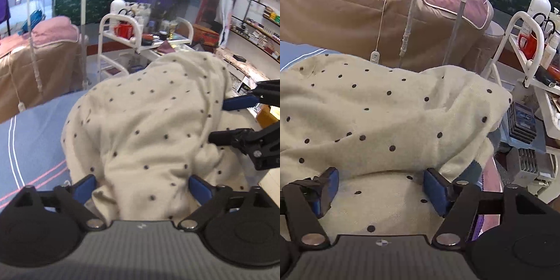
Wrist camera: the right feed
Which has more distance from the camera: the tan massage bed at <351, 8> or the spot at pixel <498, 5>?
the spot at pixel <498, 5>
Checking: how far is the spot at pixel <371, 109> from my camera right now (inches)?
~6.2 in
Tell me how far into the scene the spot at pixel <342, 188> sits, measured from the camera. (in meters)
~0.127 m
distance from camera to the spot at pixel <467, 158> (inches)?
~5.8 in
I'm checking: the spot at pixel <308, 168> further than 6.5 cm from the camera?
yes
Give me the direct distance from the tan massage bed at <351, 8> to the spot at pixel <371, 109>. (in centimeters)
~105.9 cm
